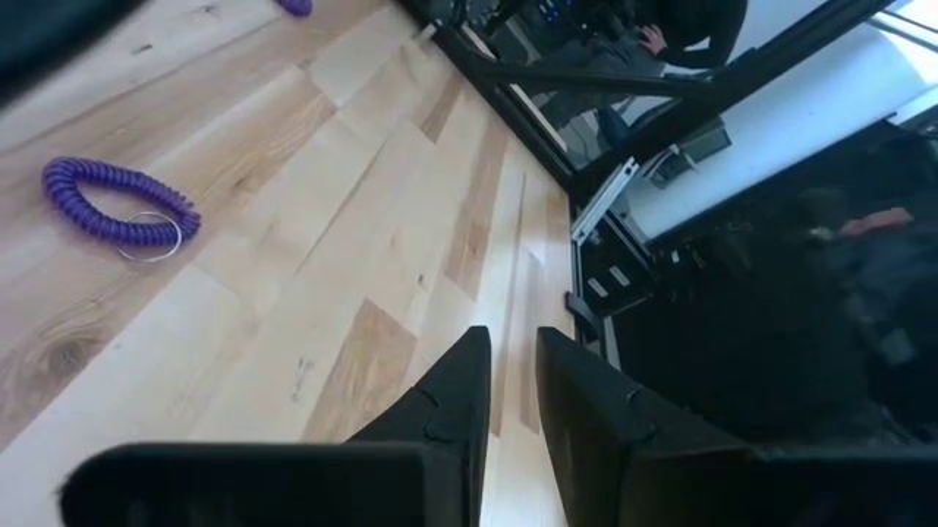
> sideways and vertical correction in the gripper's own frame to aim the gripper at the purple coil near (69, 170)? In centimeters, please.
18.2 centimeters left, 2.6 centimeters up
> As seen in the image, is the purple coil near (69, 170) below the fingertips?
no
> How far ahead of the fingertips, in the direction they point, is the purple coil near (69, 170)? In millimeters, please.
105 millimeters
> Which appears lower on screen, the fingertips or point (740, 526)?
point (740, 526)
